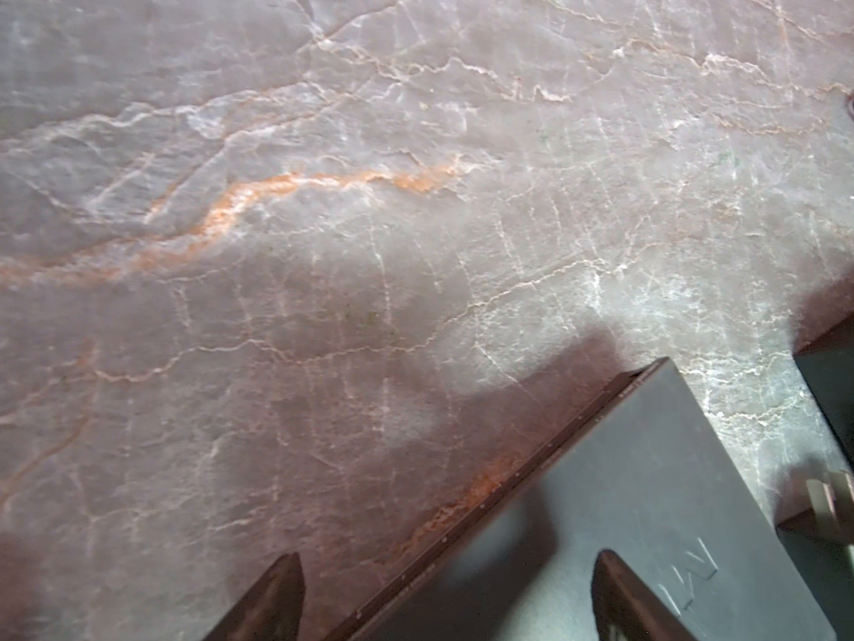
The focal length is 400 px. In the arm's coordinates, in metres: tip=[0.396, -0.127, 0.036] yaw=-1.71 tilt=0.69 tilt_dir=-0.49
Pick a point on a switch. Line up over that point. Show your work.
Switch: pixel (621, 487)
Where the gripper would land: (440, 573)
Gap right in the image ≈ 0.053 m
Gap up in the image ≈ 0.017 m
Image right, in the arm's axes = (cos(yaw), sin(yaw)) = (cos(-1.71), sin(-1.71)) = (-0.139, -0.990)
Image up, in the arm's axes = (-sin(yaw), cos(yaw)) = (0.990, -0.139)
Move = gap right * image right + gap up * image up = 0.053 * (-0.139, -0.990) + 0.017 * (0.990, -0.139) = (0.009, -0.055) m
Target = tip + move = (0.396, -0.127) + (0.009, -0.055) = (0.405, -0.182) m
Distance to move = sqrt(0.009^2 + (-0.055)^2) = 0.056 m
Lined up to begin with (within 0.02 m)? 0.056 >= 0.02, so no
